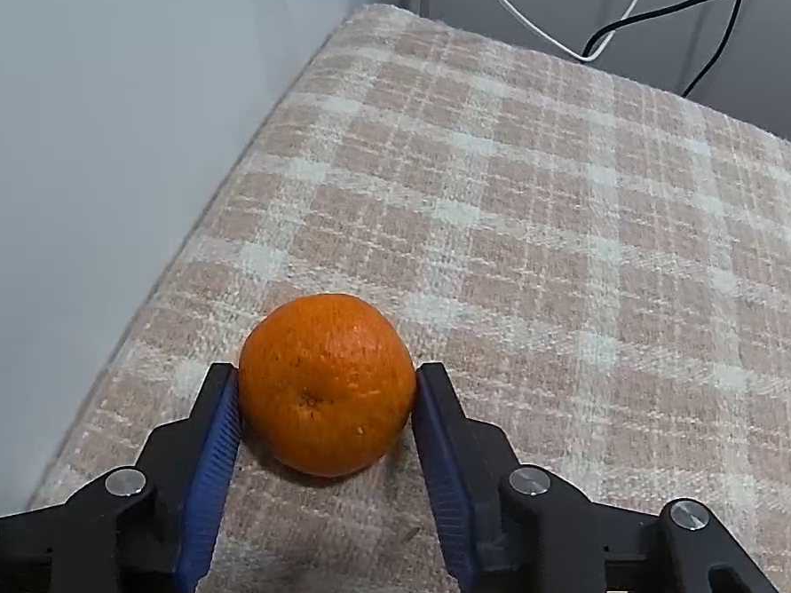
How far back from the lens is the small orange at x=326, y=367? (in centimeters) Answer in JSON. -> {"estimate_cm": 10.4}
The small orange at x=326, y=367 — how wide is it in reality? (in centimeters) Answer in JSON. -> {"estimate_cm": 3.6}
